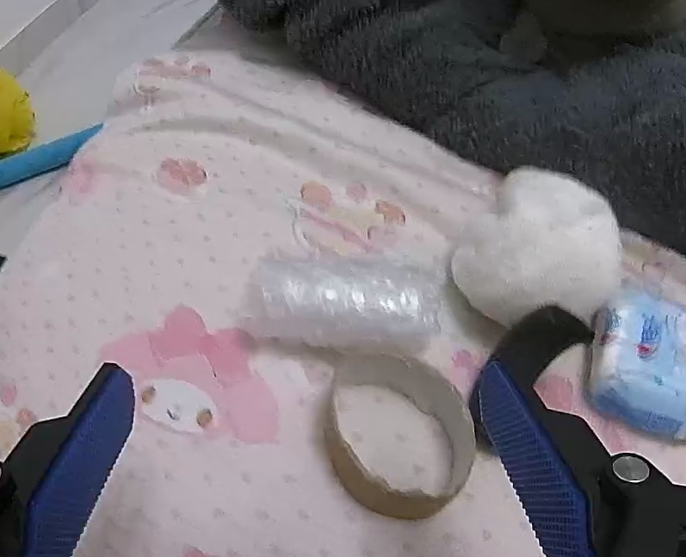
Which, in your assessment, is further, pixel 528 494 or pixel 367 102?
pixel 367 102

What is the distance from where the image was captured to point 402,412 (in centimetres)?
17.9

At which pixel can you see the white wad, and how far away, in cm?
[536, 252], 17.8 cm

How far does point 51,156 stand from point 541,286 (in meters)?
0.962

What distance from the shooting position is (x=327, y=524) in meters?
0.153

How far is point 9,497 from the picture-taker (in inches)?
2.63

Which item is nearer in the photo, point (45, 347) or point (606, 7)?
point (45, 347)

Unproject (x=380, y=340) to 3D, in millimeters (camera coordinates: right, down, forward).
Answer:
(12, 20, 171)

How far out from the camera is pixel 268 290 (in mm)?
177

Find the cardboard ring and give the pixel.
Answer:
(398, 437)

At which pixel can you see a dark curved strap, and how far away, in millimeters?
(536, 334), 173 millimeters

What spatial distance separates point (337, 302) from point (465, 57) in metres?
0.151

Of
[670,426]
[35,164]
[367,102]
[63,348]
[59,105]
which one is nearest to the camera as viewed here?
[670,426]

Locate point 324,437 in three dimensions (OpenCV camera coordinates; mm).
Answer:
(-5, 52, 169)

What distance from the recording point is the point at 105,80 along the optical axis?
1079 millimetres

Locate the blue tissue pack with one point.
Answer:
(674, 373)

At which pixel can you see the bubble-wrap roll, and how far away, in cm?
(343, 300), 17.4 cm

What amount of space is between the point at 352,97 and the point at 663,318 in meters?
0.200

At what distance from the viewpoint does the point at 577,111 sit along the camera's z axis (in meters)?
0.221

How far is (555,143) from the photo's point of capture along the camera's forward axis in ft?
0.744

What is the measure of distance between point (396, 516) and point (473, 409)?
1.96 inches

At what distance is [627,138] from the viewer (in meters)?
0.210
